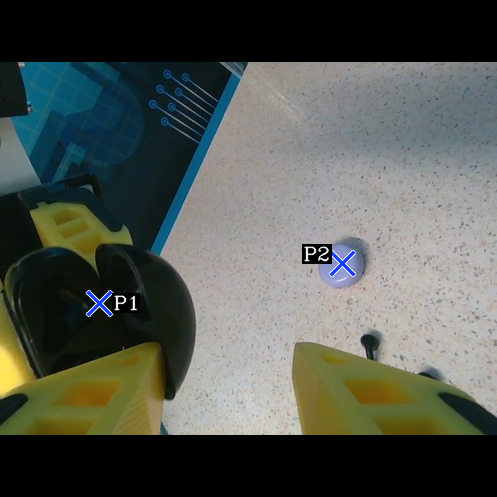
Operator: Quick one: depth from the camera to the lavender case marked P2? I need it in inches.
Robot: 13.6
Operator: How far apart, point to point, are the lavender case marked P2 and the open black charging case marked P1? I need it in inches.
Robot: 11.8
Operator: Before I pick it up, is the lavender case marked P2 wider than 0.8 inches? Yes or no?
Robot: yes
